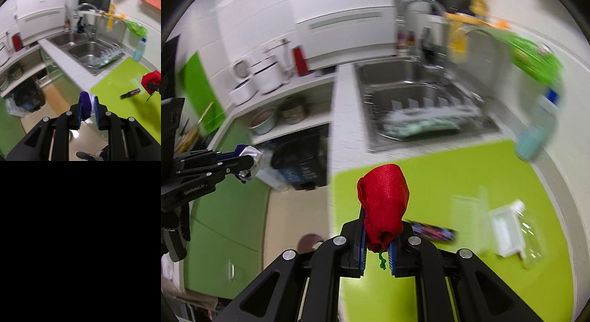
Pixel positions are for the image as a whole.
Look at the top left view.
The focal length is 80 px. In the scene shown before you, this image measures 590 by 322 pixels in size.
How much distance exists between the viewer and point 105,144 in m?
0.72

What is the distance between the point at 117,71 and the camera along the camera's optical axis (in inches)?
15.59

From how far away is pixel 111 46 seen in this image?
59.3 centimetres

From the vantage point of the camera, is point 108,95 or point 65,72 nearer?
point 108,95

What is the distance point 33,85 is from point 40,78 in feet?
1.00

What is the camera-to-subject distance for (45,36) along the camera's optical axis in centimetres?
72.0

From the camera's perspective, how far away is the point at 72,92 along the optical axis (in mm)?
544

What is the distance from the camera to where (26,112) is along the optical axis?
939 mm

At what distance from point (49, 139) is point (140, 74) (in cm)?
55.8

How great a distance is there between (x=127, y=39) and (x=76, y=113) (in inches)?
27.19

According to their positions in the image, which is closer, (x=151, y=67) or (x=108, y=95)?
(x=108, y=95)

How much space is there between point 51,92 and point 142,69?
1.29 meters

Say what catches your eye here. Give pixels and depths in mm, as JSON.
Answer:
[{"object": "steel sink", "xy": [83, 49], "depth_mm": 653}, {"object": "red bag", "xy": [152, 80], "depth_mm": 136}, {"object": "blue bottle", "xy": [139, 50], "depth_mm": 405}, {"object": "black bin", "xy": [28, 95], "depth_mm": 779}]

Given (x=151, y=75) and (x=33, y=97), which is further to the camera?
(x=33, y=97)

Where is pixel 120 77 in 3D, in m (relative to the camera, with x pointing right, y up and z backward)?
(0.215, 0.014, -0.369)

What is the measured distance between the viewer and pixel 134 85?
33.7 centimetres

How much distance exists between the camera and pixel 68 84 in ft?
1.62

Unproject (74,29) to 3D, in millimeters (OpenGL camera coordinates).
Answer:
(-105, 707, -880)
